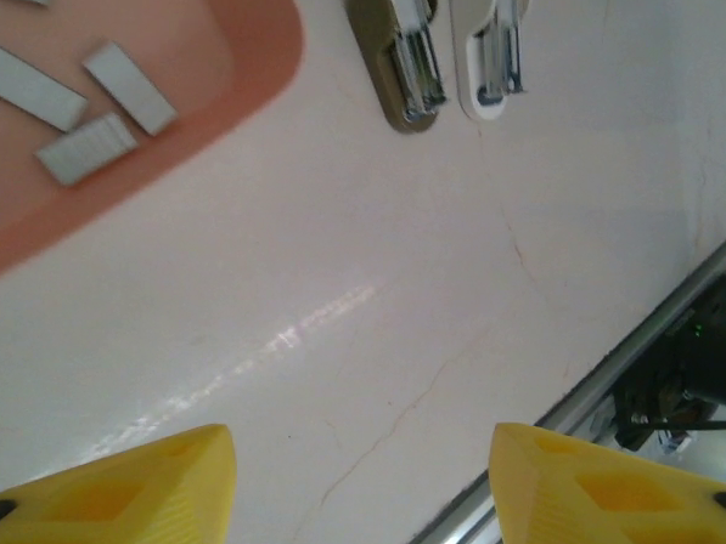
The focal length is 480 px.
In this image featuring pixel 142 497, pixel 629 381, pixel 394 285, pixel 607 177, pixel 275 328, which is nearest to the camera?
pixel 142 497

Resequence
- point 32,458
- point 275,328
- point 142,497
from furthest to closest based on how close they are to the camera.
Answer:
point 275,328, point 32,458, point 142,497

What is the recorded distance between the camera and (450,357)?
262mm

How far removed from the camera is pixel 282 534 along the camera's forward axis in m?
0.217

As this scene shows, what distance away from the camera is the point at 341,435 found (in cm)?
22.7

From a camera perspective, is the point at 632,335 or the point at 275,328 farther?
the point at 632,335

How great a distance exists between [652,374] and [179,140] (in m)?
0.398

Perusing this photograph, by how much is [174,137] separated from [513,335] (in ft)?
0.718

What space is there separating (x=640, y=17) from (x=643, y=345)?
0.241m

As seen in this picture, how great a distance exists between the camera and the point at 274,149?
18.7cm

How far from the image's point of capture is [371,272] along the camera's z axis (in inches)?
8.77

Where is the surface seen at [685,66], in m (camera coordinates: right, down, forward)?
(0.241, -0.154, 0.357)

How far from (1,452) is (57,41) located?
0.131m

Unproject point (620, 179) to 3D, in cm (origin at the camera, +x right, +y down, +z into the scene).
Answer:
(17.8, -6.4, 33.1)

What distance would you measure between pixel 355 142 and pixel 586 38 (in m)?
0.180

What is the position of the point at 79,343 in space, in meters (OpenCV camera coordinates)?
(-0.095, 0.024, 0.158)

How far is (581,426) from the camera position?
35.3 cm

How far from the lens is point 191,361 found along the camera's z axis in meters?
0.181

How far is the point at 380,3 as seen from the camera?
0.594 ft

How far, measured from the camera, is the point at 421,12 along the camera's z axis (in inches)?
7.43

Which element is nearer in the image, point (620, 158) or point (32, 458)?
point (32, 458)

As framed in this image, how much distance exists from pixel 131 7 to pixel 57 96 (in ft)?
0.125
